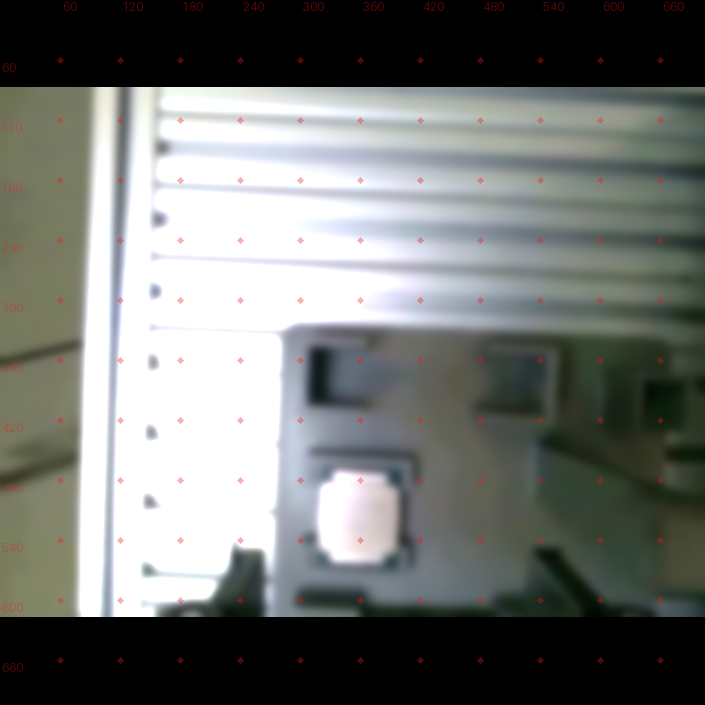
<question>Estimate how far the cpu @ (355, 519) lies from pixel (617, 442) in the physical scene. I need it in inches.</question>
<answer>6.0 inches.</answer>
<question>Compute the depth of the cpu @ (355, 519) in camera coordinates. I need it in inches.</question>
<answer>11.5 inches.</answer>
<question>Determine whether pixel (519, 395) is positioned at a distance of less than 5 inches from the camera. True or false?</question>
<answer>False.</answer>
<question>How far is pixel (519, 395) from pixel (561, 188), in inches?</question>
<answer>4.6 inches.</answer>
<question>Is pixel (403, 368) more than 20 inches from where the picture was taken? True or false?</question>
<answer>False.</answer>
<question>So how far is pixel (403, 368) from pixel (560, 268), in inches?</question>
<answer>4.1 inches.</answer>
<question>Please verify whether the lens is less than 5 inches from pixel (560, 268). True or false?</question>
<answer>False.</answer>
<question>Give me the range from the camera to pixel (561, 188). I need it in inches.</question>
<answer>12.5 inches.</answer>
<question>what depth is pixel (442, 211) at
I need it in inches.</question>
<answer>12.6 inches.</answer>
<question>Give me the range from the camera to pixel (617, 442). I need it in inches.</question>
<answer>12.2 inches.</answer>
